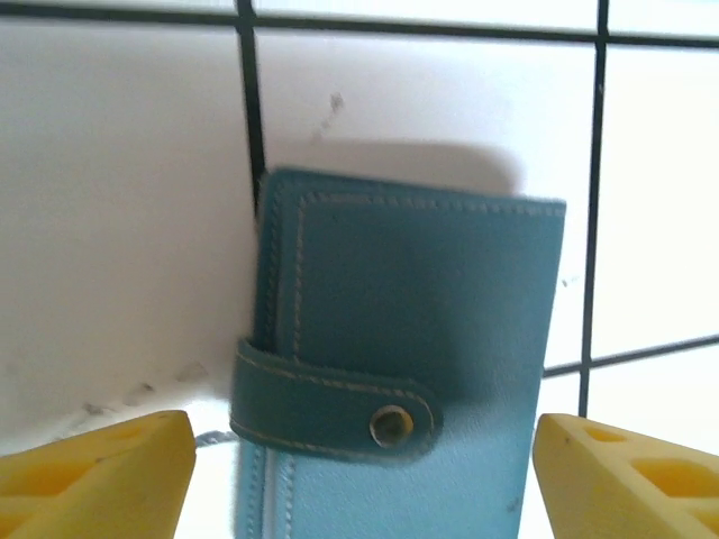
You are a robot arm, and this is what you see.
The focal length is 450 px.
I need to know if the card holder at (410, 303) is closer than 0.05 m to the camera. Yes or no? no
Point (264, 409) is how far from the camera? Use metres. The camera is separated from point (264, 409) by 0.097 m.
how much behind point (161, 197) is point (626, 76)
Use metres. Point (626, 76) is farther from the camera than point (161, 197) by 0.030 m.
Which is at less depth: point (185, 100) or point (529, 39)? Checking point (185, 100) against point (529, 39), the one with less depth is point (185, 100).
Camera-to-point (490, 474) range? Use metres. Point (490, 474) sits 0.116 m from the camera.
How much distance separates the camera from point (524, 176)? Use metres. Along the camera's viewing axis, point (524, 176) is 0.127 m out.
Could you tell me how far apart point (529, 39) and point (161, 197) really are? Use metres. Point (529, 39) and point (161, 197) are 0.105 m apart.
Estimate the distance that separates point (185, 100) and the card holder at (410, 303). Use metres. Point (185, 100) and the card holder at (410, 303) sit about 0.068 m from each other.
